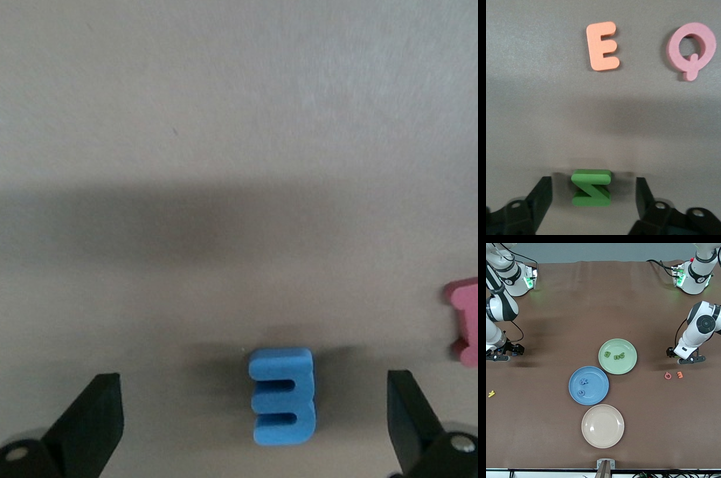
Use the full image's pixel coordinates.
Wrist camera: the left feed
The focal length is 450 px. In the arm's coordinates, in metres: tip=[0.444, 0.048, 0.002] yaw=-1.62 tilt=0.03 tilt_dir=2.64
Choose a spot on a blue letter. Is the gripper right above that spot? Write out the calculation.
Blue letter: pixel (284, 395)
Going straight down, the gripper lands at: (254, 381)
Gap right in the picture: about 0.010 m
Gap up in the picture: about -0.006 m
Picture right, in the arm's axes = (cos(yaw), sin(yaw)) = (cos(-1.62), sin(-1.62)) = (-0.049, -0.999)
Picture up, in the arm's axes = (-sin(yaw), cos(yaw)) = (0.999, -0.049)
Move = gap right * picture right + gap up * picture up = 0.010 * (-0.049, -0.999) + (-0.006) * (0.999, -0.049) = (-0.006, -0.010) m
Target = tip + move = (0.444, 0.048) + (-0.006, -0.010) = (0.438, 0.038) m
Distance to move = sqrt((-0.006)^2 + (-0.010)^2) = 0.012 m
Lined up (within 0.02 m)? 0.012 < 0.02, so yes
